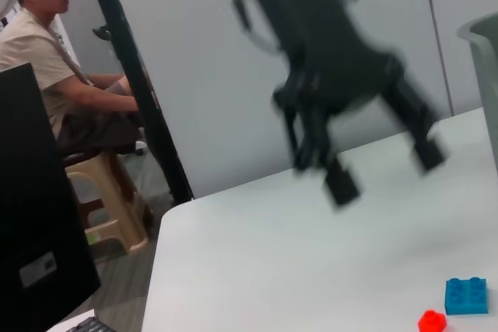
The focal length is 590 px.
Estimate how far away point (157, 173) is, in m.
3.16
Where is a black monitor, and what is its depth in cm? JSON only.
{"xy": [48, 271], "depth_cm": 78.9}
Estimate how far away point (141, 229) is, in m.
2.46
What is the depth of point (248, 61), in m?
0.79
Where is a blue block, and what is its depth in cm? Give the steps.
Pixel: (466, 295)
Opposite edges: (445, 296), (486, 296)
Apparent span = 486 - 445 = 41 px
Real span ≈ 3.1 cm
Distance = focal length · real span / apparent span = 590 · 3.1 / 41 = 44.6 cm
